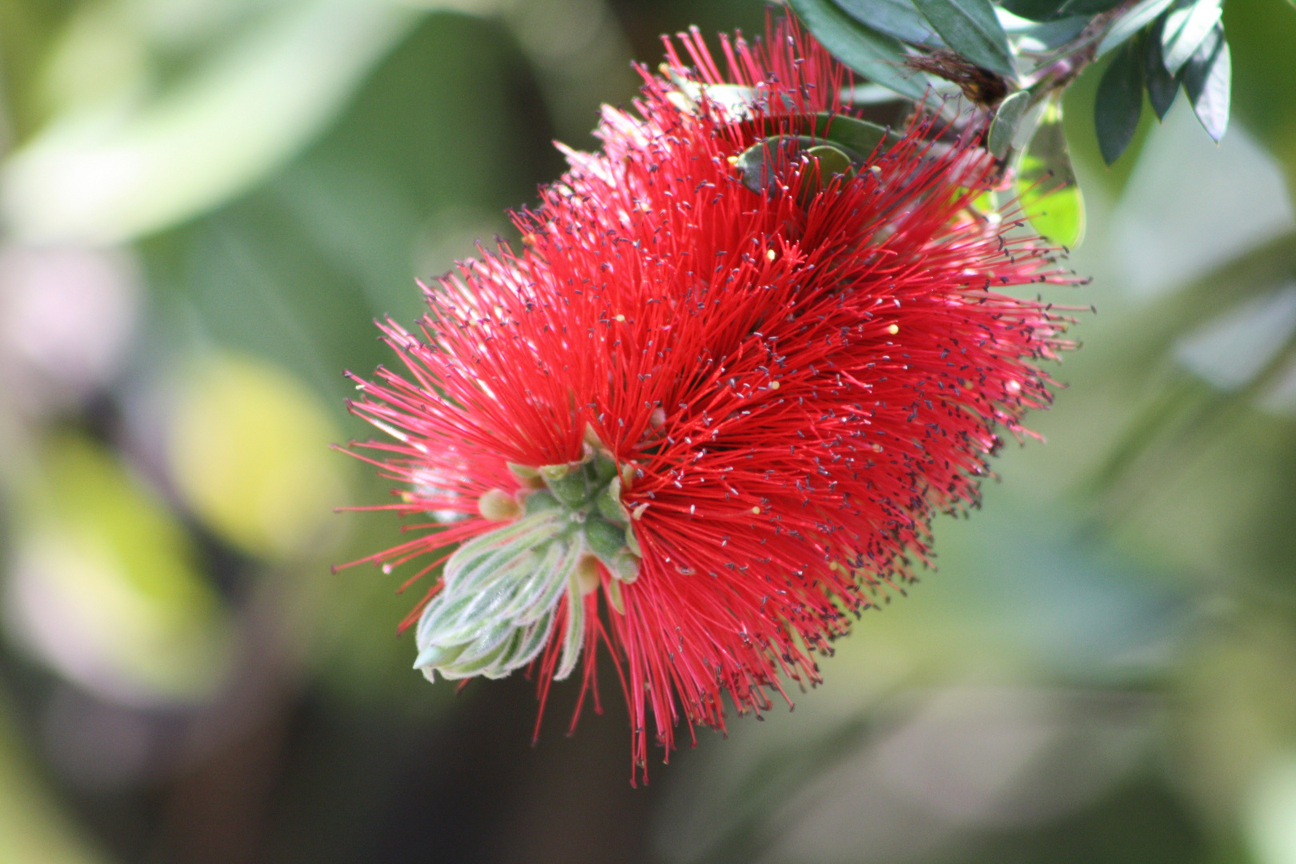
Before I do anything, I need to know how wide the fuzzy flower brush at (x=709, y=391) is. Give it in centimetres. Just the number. 5.9
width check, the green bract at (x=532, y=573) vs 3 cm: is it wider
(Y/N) N
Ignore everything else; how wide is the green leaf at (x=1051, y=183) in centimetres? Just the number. 0.7
